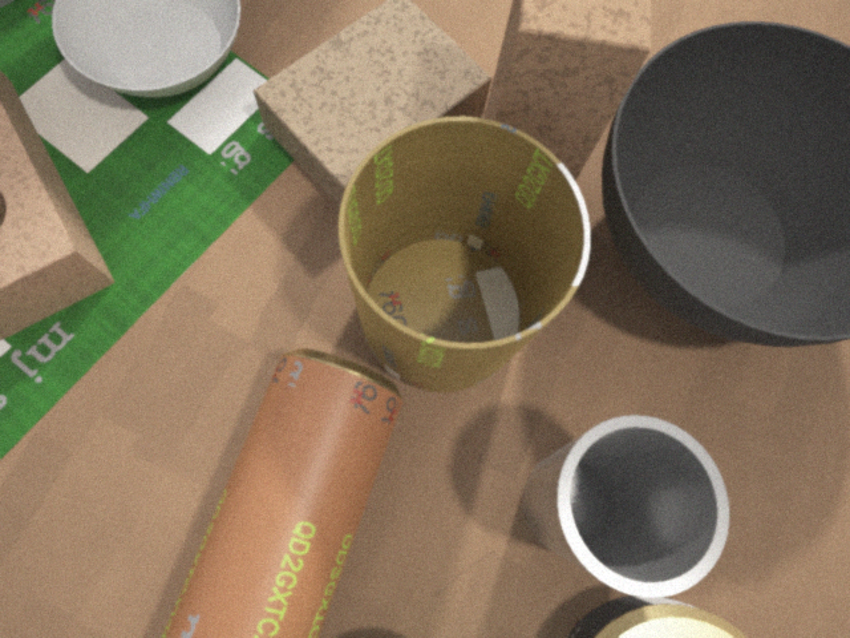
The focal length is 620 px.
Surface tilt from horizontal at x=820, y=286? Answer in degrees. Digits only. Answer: 52
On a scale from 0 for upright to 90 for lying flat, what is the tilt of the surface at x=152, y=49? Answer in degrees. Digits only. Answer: 90
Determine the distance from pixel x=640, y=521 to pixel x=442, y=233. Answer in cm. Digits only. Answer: 15.1
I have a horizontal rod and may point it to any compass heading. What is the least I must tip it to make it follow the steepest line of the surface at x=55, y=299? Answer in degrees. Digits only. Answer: 90
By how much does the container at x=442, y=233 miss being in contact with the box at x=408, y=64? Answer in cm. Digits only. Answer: 2.8
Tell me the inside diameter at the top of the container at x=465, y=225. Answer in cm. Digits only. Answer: 7.9
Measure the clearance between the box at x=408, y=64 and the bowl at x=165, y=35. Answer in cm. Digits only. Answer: 2.3
